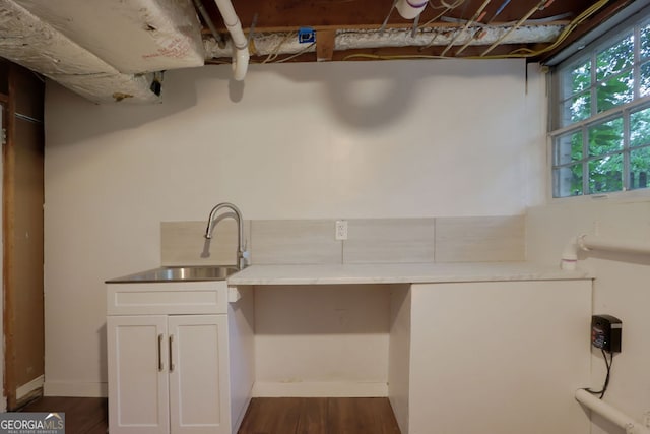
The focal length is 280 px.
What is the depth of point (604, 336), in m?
1.251
